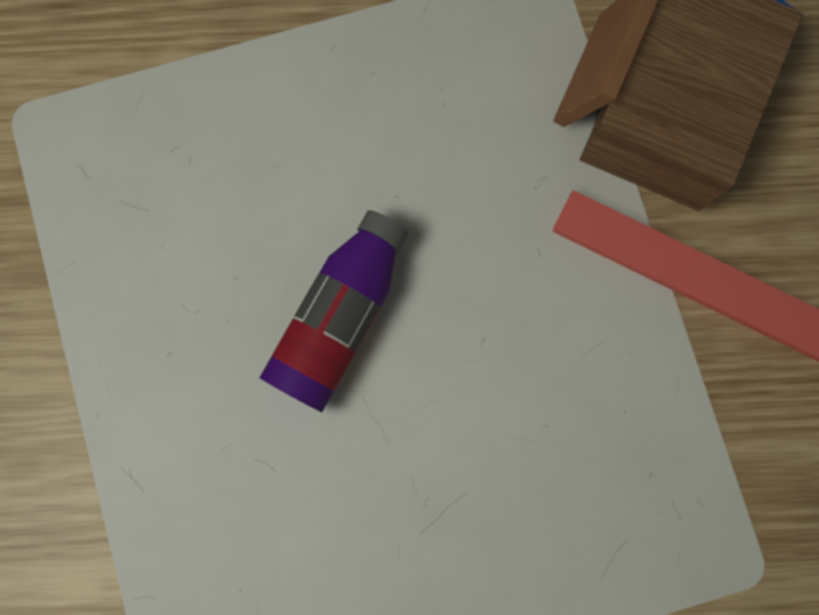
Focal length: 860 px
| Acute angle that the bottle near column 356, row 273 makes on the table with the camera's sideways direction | 61 deg |
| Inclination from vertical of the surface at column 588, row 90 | 16 deg |
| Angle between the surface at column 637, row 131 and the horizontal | 0 deg |
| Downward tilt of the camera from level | 82 deg |
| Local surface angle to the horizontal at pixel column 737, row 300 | 0 deg |
